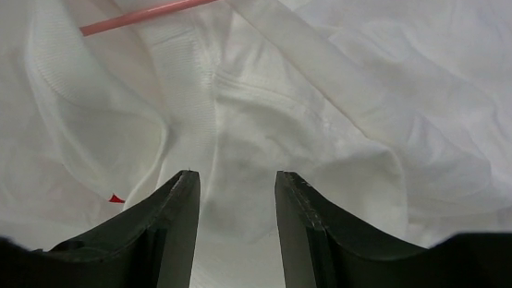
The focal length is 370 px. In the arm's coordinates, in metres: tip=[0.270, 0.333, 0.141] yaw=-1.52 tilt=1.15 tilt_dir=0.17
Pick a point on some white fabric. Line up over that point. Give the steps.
White fabric: pixel (408, 138)
Where the gripper would land: (250, 186)
Offset right in the image: about 0.075 m
Offset up in the image: about 0.024 m
Image right, in the arm's axes = (cos(yaw), sin(yaw)) = (cos(-1.52), sin(-1.52)) = (0.051, -0.999)
Image up, in the arm's axes = (-sin(yaw), cos(yaw)) = (0.999, 0.051)
Move = offset right * image right + offset up * image up = 0.075 * (0.051, -0.999) + 0.024 * (0.999, 0.051) = (0.028, -0.074) m
New position = tip + move = (0.270, 0.333) + (0.028, -0.074) = (0.298, 0.259) m
Distance to move = sqrt(0.028^2 + (-0.074)^2) = 0.079 m
Lined up before moving (within 0.02 m)? 0.079 >= 0.02, so no
